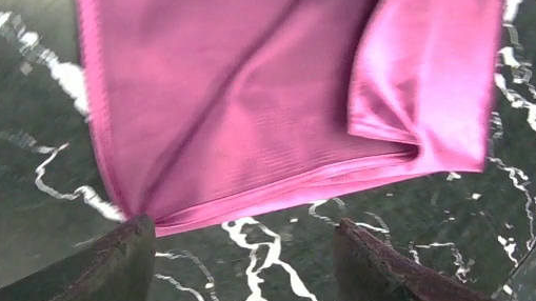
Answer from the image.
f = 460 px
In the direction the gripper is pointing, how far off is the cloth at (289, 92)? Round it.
approximately 0.10 meters
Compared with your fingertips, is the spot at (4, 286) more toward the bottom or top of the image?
bottom
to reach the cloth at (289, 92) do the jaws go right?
yes
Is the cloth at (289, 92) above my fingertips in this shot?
yes
